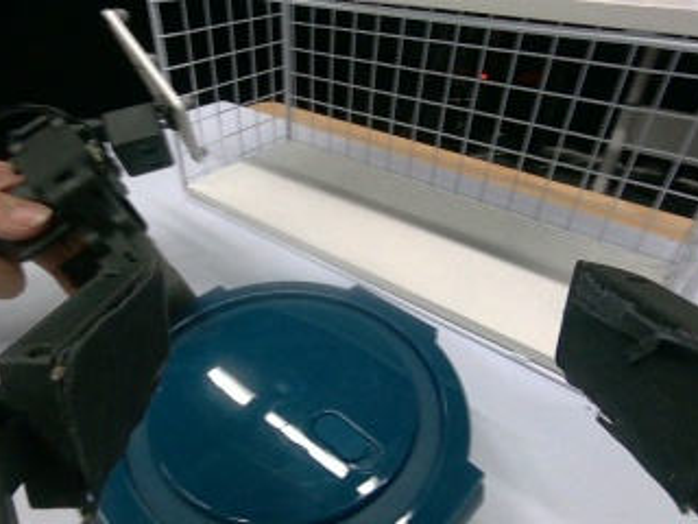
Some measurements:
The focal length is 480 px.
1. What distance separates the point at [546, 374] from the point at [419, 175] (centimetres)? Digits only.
25.8
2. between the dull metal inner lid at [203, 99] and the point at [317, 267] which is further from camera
dull metal inner lid not visible
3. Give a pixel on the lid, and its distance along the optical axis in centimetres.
[291, 420], 18.6 cm
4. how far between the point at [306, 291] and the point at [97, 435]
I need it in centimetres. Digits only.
17.8
